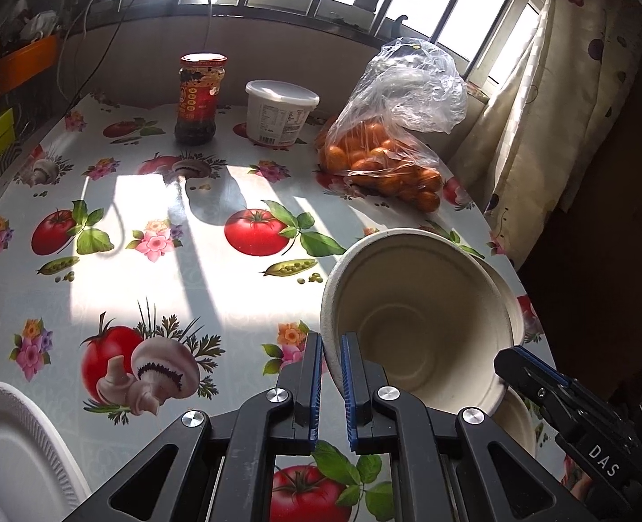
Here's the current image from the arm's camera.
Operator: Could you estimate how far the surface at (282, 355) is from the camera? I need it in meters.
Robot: 0.205 meters.
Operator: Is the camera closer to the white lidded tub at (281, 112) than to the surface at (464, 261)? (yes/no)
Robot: No.
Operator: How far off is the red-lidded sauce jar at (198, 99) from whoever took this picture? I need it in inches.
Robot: 11.9 inches.
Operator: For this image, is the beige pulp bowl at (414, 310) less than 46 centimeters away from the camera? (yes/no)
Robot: Yes.
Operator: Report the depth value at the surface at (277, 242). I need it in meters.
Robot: 0.279 meters.
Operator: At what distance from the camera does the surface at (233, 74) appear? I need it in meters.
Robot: 0.444 meters.
